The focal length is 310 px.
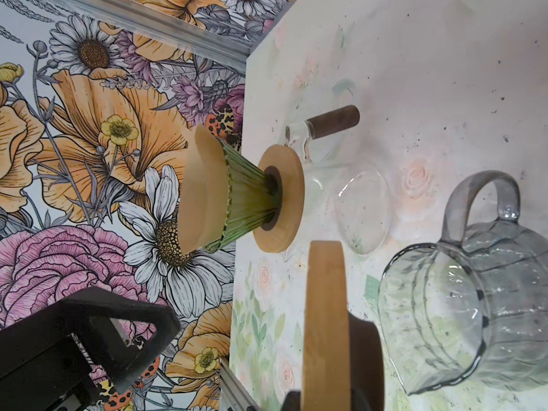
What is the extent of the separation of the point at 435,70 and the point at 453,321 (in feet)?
0.72

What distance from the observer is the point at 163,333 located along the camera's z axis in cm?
18.4

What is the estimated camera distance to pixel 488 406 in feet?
0.68

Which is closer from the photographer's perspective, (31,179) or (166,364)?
(31,179)

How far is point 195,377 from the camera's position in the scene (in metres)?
0.79

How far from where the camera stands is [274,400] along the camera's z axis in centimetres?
53.0

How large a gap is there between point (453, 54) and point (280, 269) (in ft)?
1.29

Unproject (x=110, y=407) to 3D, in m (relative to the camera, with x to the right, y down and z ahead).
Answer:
(-0.348, 0.414, 0.713)

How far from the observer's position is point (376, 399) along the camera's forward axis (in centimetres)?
9.5

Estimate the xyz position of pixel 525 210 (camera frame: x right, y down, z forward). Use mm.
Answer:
(182, 3, 198)

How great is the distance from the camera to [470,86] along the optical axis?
25.0 centimetres

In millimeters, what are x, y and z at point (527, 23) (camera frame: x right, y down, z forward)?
(190, -127, 214)

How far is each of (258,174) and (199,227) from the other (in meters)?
0.07

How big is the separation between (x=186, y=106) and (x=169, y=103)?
3.8cm

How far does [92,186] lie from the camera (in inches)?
28.41

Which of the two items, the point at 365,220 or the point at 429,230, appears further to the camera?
the point at 365,220

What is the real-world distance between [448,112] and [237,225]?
21.1 centimetres

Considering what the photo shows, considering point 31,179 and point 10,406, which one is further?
point 31,179

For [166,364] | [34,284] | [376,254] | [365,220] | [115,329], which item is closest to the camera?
[115,329]

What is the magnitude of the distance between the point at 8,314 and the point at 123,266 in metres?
0.20

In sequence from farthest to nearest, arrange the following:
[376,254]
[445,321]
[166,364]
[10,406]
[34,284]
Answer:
[166,364] > [34,284] > [376,254] > [445,321] > [10,406]

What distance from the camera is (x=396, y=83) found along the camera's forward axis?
13.06 inches

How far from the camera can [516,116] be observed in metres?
0.21
